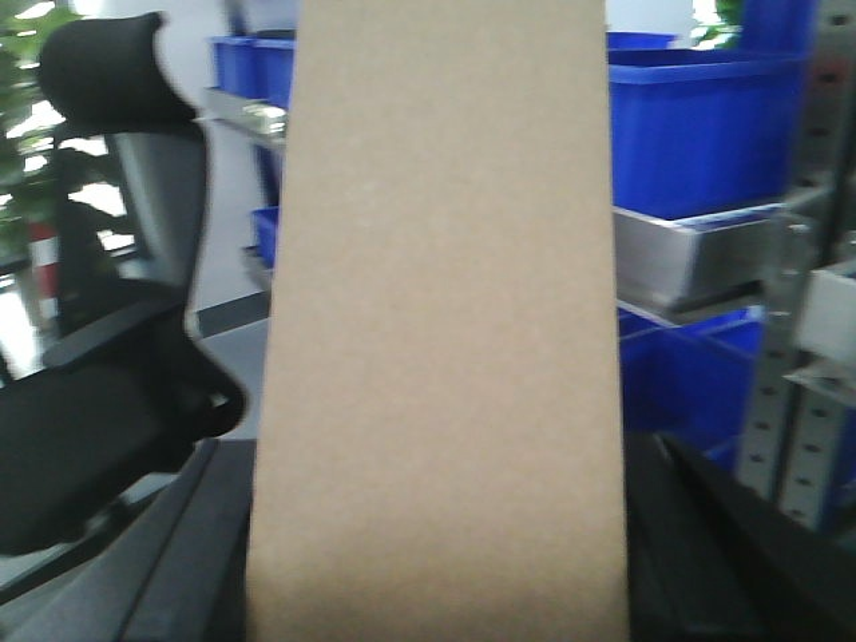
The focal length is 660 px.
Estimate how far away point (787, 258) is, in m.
0.65
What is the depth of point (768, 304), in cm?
68.9
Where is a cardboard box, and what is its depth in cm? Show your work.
Position in the image: (442, 336)
Edges: (272, 320), (615, 320)
Size in pixels = 615 - 272 = 343 px
Real size ~ 4.4 cm
Depth = focal length * real size / size in pixels = 660 * 4.4 / 343 = 8.5 cm
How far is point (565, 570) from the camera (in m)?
0.08
